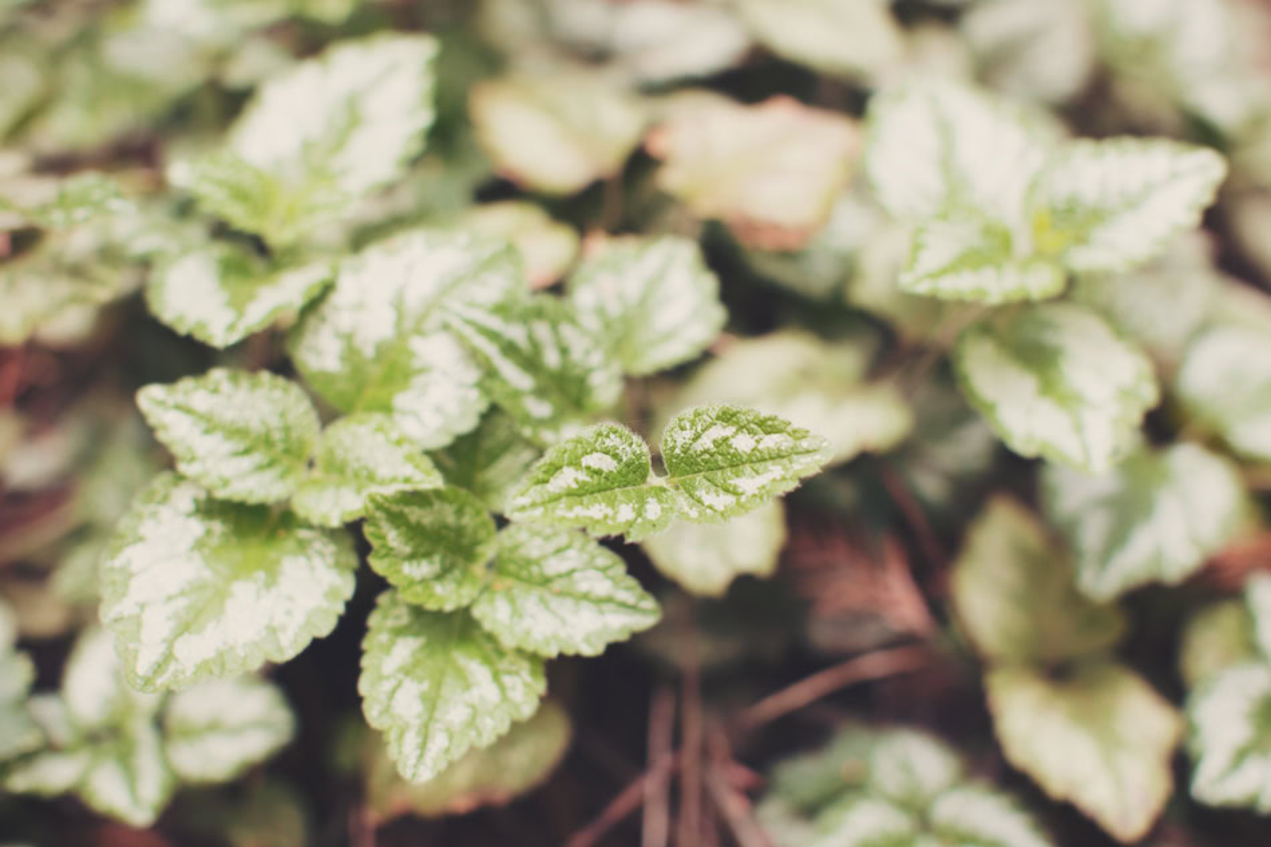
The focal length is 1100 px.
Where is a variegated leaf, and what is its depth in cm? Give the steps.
Position in the image: (217, 586)
Opposite edges: (102, 592), (351, 576)
Size in pixels = sqrt((351 - 102)**2 + (592 - 576)**2) = 250 px
Physical size ~ 4.4 cm
Distance from the camera = focal length * physical size / size in pixels = 1100 * 4.4 / 250 = 19.4 cm
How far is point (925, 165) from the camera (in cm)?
23.8
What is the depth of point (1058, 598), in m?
0.260
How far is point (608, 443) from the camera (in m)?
0.184
